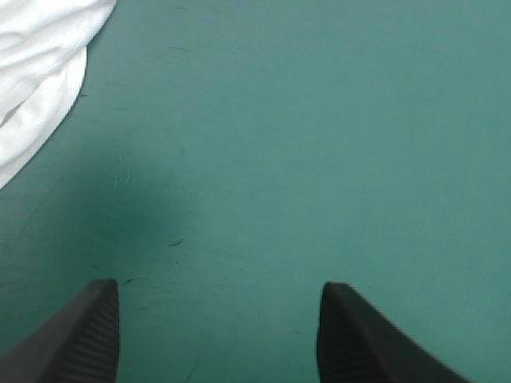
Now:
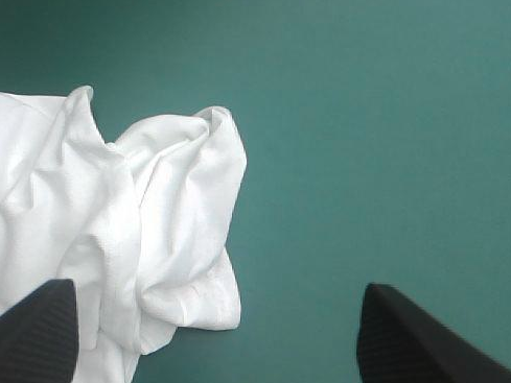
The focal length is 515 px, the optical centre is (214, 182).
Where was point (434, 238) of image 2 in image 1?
out of view
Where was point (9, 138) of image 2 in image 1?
out of view
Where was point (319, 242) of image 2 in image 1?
out of view
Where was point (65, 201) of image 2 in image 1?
out of view
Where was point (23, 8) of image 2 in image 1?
out of view
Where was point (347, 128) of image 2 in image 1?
out of view
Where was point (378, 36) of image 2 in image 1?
out of view
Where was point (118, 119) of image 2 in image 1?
out of view
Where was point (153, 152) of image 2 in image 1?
out of view
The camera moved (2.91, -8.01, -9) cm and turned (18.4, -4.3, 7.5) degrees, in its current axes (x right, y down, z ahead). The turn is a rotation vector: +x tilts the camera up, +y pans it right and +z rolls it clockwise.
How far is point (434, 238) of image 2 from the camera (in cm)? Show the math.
In image 1: out of view, so can't triangulate
Estimated depth ≈ 41.5 cm
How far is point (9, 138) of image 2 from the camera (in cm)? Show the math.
In image 1: out of view, so can't triangulate
Estimated depth ≈ 38.6 cm
